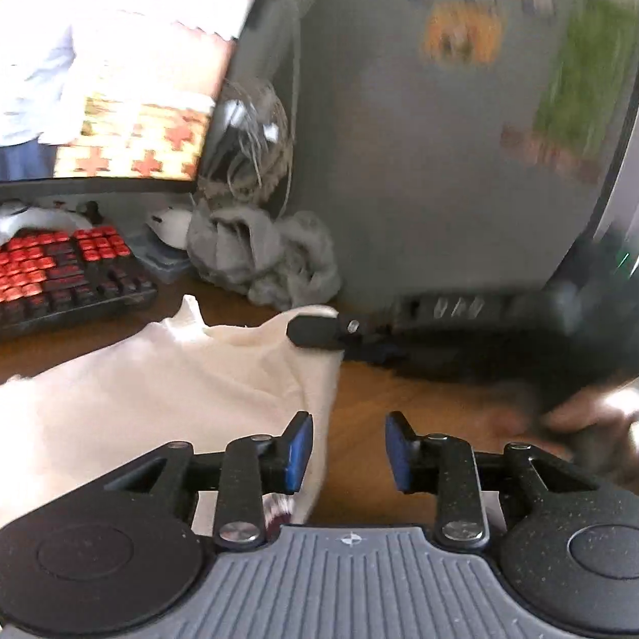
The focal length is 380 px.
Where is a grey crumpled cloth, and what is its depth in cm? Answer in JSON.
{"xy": [267, 257], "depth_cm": 39.7}
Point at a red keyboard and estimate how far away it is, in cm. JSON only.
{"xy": [32, 273], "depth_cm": 24.2}
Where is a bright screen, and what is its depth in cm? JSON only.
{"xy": [78, 84], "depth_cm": 24.4}
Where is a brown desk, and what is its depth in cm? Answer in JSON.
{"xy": [404, 400], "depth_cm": 33.5}
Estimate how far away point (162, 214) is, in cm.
41.6
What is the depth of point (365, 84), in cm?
41.2
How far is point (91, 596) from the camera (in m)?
0.04
